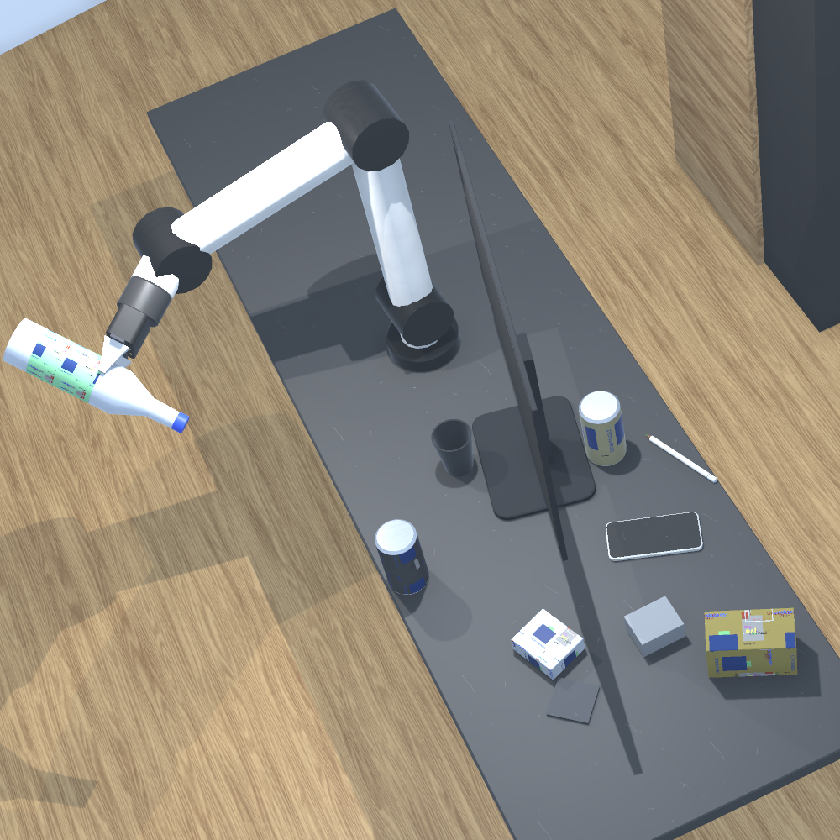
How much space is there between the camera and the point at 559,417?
3184 mm

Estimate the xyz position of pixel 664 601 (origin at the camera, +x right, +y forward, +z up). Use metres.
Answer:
(0.370, 2.902, -0.275)

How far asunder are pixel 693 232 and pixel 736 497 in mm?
740

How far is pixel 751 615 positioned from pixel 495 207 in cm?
103.8

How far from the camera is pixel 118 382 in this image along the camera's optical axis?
9.851 ft

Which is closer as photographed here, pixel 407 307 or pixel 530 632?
pixel 530 632

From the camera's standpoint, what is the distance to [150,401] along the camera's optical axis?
3.02m

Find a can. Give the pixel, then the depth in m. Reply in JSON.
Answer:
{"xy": [401, 556], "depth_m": 2.946}

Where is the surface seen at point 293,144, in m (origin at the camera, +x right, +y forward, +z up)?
(-0.195, 2.968, 0.425)

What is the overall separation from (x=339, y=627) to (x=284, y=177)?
1192 millimetres

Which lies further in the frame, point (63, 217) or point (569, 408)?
point (63, 217)

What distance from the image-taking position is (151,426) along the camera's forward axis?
426.1 cm

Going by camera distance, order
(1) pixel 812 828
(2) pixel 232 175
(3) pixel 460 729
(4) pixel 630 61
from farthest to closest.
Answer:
(4) pixel 630 61 → (2) pixel 232 175 → (1) pixel 812 828 → (3) pixel 460 729

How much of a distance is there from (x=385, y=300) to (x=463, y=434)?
0.28 m

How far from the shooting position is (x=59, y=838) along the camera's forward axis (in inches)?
144.40

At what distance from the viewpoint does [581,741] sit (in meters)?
2.82

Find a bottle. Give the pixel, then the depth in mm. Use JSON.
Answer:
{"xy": [85, 375], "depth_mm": 2999}

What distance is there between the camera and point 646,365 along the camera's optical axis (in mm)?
4123

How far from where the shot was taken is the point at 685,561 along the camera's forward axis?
298.2 centimetres
